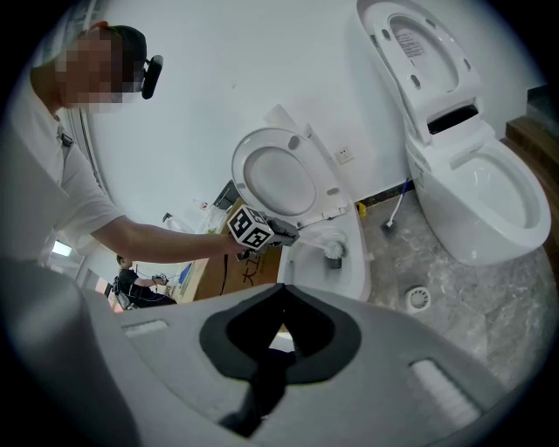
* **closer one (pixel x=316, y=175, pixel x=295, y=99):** pixel x=316, y=175
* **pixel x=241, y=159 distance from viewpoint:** 16.5 inches
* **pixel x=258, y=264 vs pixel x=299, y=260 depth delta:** 3.7 inches
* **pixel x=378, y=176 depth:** 25.9 inches
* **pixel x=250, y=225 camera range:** 10.9 inches
